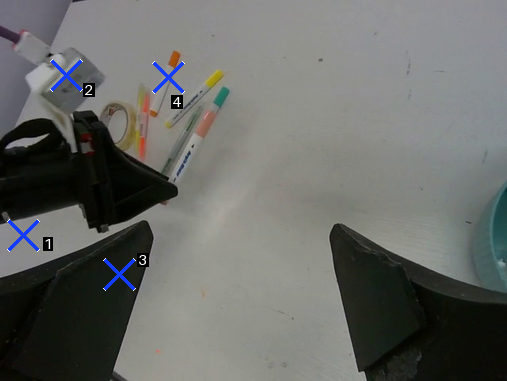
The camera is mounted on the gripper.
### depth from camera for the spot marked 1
Approximately 59.3 centimetres.

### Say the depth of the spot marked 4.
About 53.3 centimetres.

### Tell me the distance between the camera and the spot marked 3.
Maybe 11.5 centimetres.

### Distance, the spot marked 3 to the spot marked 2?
Looks like 18.0 centimetres.

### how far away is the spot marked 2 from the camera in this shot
Close to 22.2 centimetres.

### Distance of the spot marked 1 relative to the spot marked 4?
roughly 41.2 centimetres

